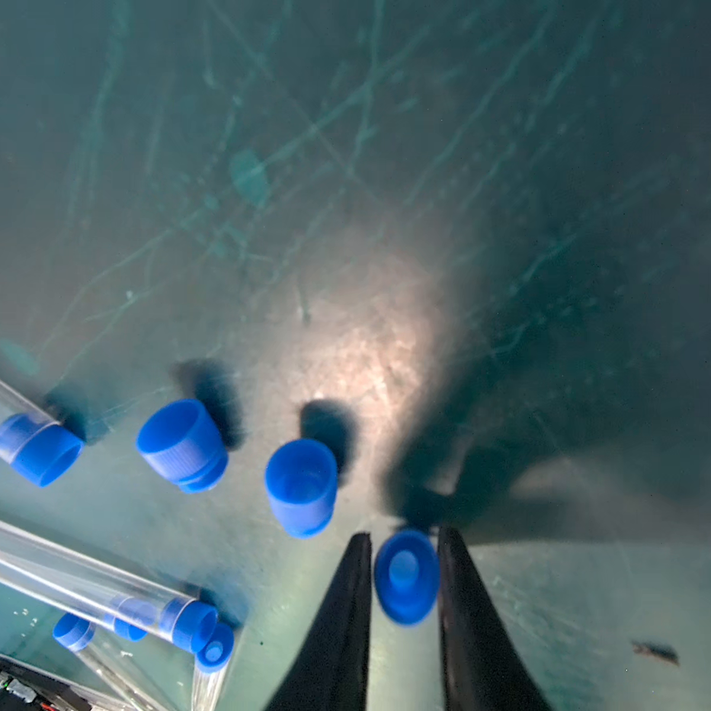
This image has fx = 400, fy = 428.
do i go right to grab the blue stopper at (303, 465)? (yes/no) no
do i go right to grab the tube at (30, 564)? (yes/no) no
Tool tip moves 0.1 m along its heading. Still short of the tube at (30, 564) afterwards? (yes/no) no
